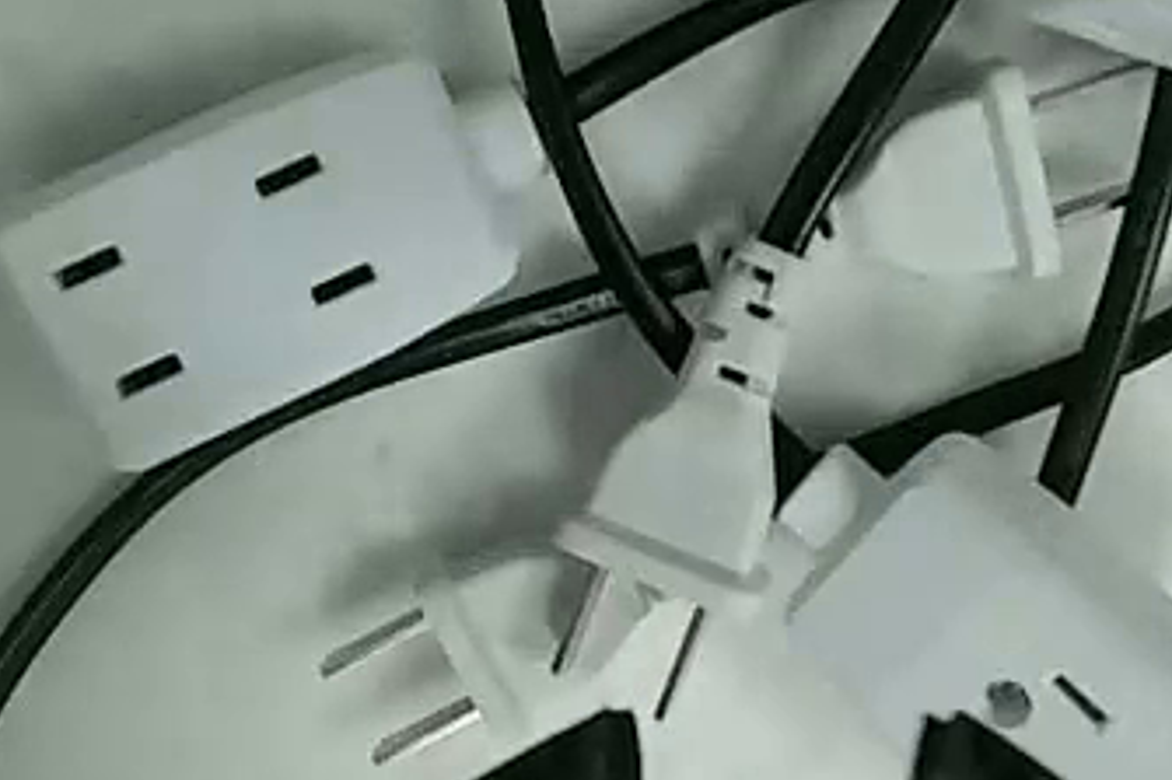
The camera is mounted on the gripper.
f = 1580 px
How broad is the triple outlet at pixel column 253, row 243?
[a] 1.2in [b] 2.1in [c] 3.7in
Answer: [a]
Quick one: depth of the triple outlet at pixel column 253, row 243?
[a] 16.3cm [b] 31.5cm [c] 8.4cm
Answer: [a]
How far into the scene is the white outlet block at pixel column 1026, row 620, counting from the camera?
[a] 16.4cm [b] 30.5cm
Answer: [a]
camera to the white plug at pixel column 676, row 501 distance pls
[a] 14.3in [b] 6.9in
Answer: [b]
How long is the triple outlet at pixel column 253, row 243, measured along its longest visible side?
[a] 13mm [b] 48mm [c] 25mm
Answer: [b]
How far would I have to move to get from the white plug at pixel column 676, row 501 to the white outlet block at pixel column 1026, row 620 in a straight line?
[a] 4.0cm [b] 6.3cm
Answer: [a]
